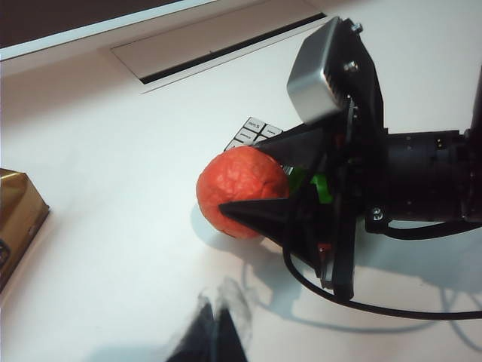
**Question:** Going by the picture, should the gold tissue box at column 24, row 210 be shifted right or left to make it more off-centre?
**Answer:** Left

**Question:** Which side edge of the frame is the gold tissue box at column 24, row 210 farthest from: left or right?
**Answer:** Right

